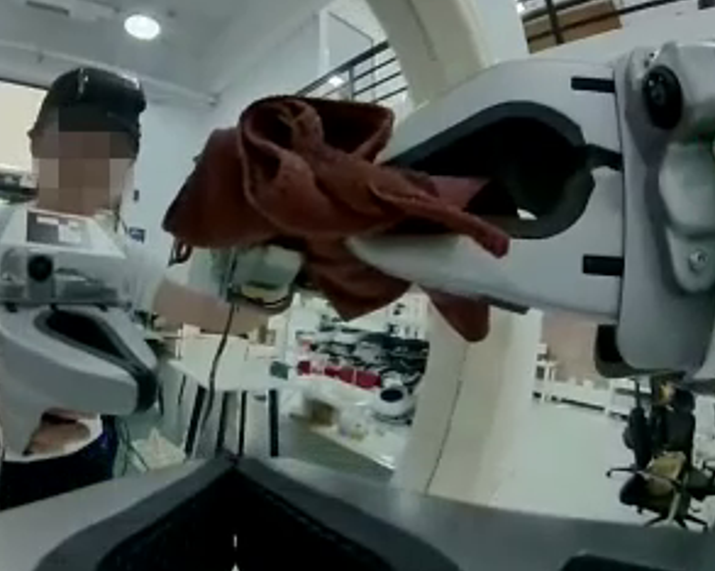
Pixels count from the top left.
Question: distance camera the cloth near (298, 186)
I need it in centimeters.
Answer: I'd estimate 10.2 cm.

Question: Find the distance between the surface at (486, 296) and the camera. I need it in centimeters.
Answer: Around 13.1 cm.

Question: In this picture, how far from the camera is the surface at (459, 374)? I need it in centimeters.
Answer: About 28.2 cm from the camera.

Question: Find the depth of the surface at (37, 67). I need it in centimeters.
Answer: 365.1 cm.

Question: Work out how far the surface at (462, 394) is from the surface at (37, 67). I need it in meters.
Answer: Looks like 6.764 m.

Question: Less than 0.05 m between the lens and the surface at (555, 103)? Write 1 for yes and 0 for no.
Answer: 0

